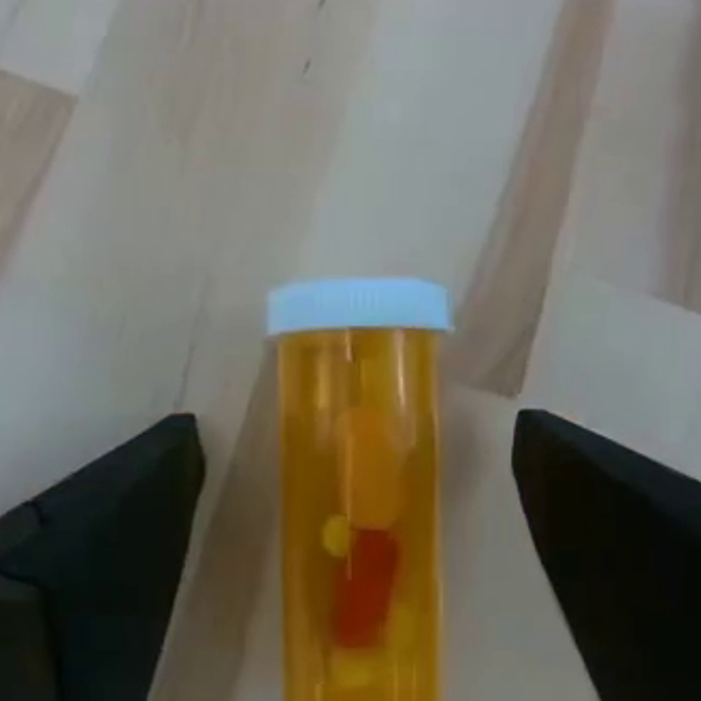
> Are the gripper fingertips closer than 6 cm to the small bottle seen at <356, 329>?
Yes
